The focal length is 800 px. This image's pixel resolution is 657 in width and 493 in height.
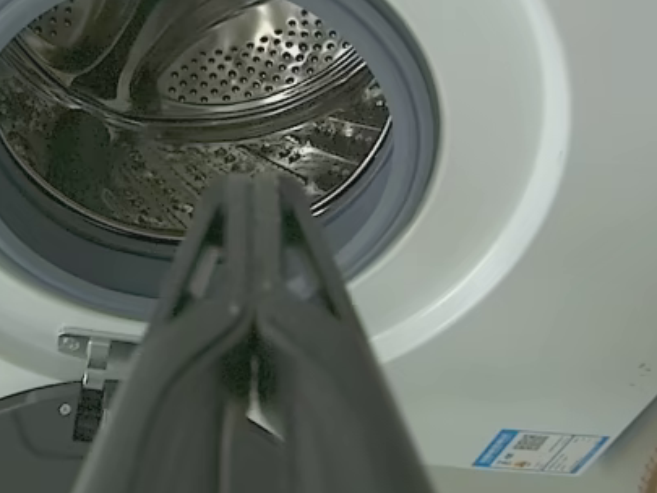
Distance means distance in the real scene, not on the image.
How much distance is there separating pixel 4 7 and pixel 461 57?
273mm

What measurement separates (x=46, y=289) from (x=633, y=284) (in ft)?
1.474

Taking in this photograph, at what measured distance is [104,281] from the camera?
627mm

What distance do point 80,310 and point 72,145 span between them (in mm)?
248

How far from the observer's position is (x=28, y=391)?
2.086ft

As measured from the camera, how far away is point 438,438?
770 mm

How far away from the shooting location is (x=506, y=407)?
0.747 meters

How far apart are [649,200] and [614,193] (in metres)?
0.028

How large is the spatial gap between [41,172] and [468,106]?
35.1 cm

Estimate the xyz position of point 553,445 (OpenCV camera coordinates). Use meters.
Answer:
(0.208, 0.185, 0.805)

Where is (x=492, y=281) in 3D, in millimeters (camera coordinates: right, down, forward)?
(119, 25, 621)

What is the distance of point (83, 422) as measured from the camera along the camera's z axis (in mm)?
616

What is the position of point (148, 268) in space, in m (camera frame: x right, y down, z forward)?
(-0.153, 0.019, 0.667)

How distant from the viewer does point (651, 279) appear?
0.639 meters

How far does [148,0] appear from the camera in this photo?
0.840m

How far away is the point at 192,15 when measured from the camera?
86.1 centimetres

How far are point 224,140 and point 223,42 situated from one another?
11.7cm

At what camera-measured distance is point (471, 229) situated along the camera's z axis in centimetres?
59.8
